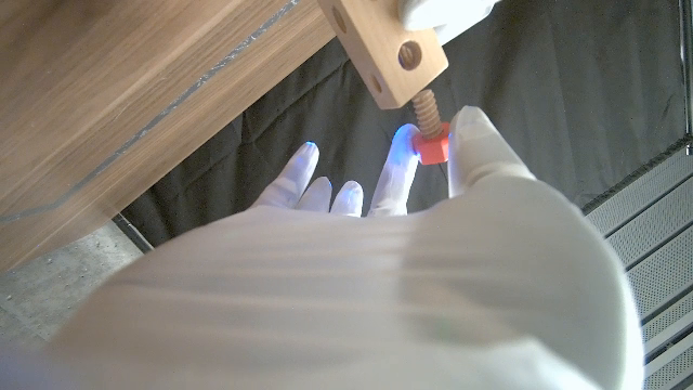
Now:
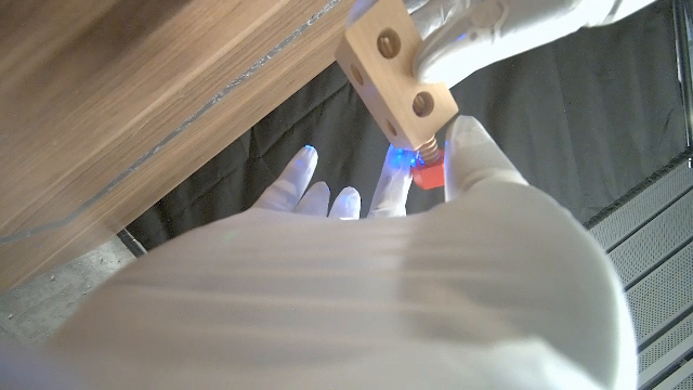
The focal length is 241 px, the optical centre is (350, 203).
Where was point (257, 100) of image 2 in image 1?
[245, 83]
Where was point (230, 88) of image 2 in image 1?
[214, 70]
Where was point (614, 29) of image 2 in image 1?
[616, 7]
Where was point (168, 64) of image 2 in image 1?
[144, 44]
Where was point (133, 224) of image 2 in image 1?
[128, 209]
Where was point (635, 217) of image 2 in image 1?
[629, 204]
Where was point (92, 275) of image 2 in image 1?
[89, 259]
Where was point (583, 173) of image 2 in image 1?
[578, 160]
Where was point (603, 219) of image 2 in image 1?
[598, 206]
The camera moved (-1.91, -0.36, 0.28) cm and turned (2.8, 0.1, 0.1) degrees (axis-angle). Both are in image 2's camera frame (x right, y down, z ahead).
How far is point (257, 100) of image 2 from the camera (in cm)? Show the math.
In image 1: (245, 83)
Lens distortion: small, but non-square pixels can throw off triangulation
Depth by eye ≈ 43.3 cm
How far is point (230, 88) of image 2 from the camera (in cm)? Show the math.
In image 1: (214, 70)
Lens distortion: small, but non-square pixels can throw off triangulation
Depth by eye ≈ 32.1 cm
